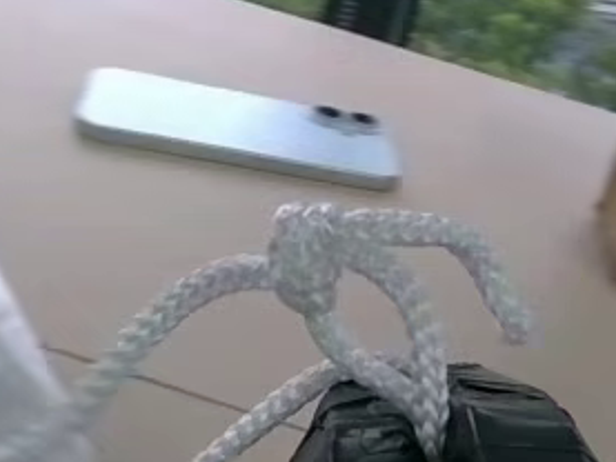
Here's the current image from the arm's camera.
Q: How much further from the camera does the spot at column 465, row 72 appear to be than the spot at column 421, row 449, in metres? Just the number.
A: 0.522
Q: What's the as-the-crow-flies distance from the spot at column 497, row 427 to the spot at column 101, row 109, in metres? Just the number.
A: 0.329
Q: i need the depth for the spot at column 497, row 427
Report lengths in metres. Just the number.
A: 0.073
